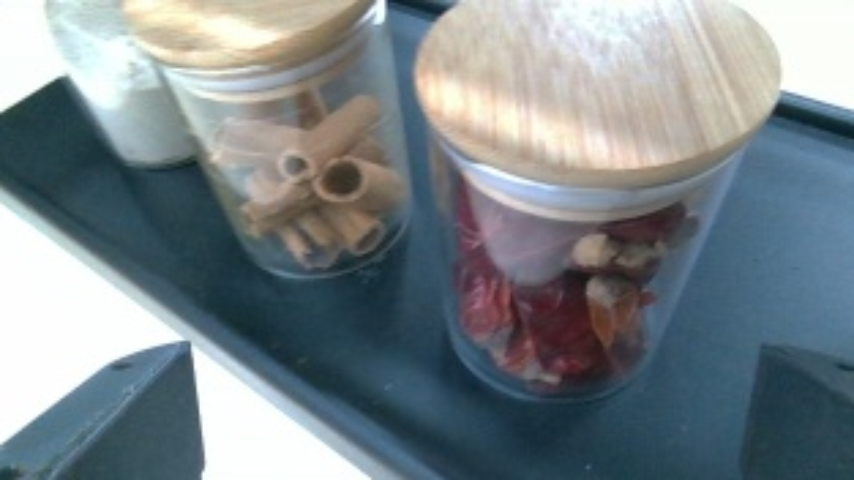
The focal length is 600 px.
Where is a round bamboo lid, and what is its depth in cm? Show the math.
Location: (585, 91)
Opposite edges: (418, 94), (776, 94)
Span in the image = 776 - 418 = 358 px
Real span: about 6.3 cm
Depth = focal length * real span / span in the image = 600 * 6.3 / 358 = 10.6 cm
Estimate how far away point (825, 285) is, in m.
0.184
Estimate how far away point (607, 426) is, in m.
0.163
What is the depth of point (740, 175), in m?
0.213
